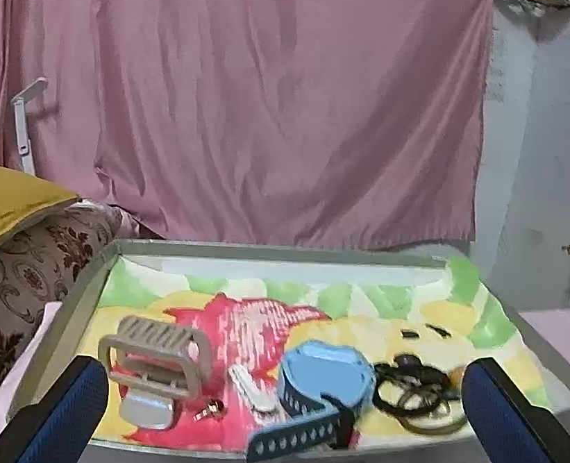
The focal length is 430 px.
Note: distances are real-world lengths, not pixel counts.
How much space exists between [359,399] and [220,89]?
4.004 ft

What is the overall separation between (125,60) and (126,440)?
1262 mm

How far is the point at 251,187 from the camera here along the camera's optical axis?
1376 millimetres

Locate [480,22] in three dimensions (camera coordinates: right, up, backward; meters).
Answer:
(0.675, 0.728, -1.244)

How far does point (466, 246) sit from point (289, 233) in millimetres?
697

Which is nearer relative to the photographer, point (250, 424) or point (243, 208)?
point (250, 424)

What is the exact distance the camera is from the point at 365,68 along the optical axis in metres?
1.266

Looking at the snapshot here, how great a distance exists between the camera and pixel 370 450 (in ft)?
0.584

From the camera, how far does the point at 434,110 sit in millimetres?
1332

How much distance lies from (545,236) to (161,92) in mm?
1374

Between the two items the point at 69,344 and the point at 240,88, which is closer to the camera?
the point at 69,344

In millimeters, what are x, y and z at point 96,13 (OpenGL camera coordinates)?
(-596, 693, -1131)

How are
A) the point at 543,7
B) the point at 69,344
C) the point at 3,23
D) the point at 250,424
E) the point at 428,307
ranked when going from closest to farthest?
the point at 250,424 < the point at 69,344 < the point at 428,307 < the point at 3,23 < the point at 543,7

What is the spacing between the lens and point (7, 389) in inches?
8.60

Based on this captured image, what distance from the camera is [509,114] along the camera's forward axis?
1.388m

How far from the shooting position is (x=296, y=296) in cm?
38.6

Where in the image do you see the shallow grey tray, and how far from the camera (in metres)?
(567, 385), 0.241 metres

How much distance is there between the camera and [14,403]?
174 millimetres
